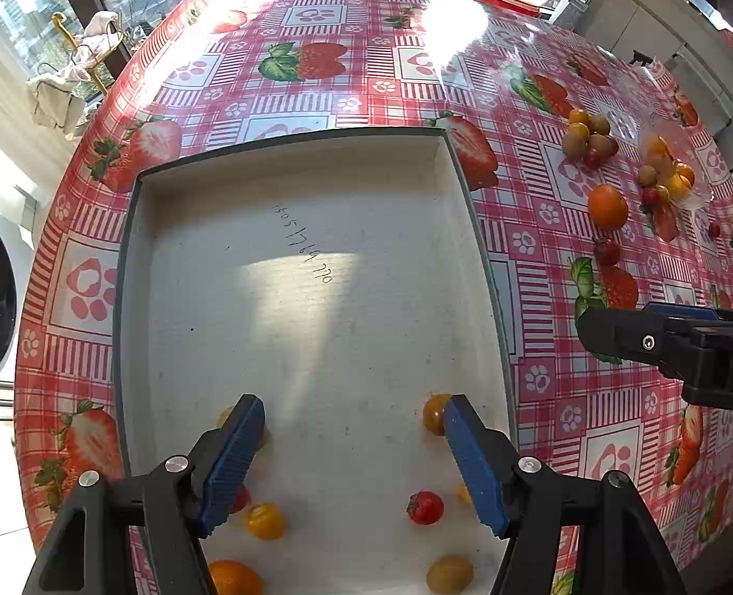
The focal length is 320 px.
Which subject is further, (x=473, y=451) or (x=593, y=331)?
(x=593, y=331)

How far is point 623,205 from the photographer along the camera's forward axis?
0.635 feet

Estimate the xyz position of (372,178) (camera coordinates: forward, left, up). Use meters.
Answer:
(0.208, -0.005, 0.080)

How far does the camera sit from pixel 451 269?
7.66 inches

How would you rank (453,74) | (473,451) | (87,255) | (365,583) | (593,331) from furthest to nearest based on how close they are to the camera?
1. (453,74)
2. (87,255)
3. (365,583)
4. (593,331)
5. (473,451)

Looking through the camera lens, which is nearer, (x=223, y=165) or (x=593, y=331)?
(x=593, y=331)

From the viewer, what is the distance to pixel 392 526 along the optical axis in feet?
0.501

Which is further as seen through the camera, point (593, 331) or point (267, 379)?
point (267, 379)

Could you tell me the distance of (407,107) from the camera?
9.46 inches

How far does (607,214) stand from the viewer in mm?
199

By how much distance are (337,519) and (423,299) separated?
0.139 metres

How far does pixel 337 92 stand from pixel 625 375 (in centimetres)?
33.2

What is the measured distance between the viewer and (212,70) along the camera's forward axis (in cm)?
24.8

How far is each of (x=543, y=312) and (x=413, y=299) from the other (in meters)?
0.093

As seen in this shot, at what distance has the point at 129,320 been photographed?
15.7 cm

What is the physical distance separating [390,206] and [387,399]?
0.119 m

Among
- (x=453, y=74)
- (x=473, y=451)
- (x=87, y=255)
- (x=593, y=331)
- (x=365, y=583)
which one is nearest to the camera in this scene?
(x=473, y=451)

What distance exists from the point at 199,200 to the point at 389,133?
0.136 metres

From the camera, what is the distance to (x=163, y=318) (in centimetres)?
17.7

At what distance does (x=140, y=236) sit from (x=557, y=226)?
30.0 cm

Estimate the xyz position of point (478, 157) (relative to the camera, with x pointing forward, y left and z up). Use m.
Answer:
(0.229, -0.088, 0.111)

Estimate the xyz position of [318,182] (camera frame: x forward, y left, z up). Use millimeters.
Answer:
(205, 32, 77)

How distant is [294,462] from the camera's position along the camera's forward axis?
0.160 meters
